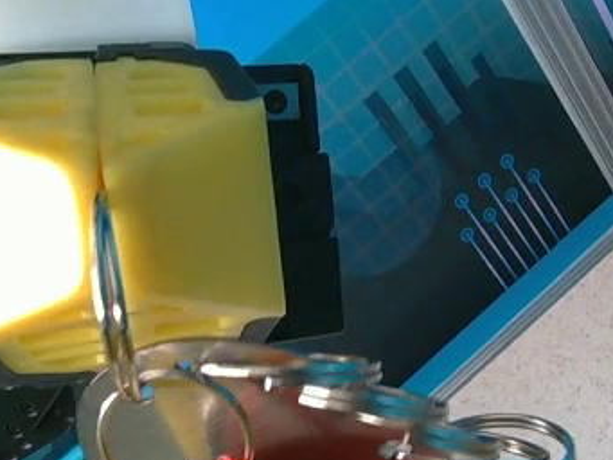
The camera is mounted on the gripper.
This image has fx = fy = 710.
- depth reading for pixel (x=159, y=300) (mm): 86
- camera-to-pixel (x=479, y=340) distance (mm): 848
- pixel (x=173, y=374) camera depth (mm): 82
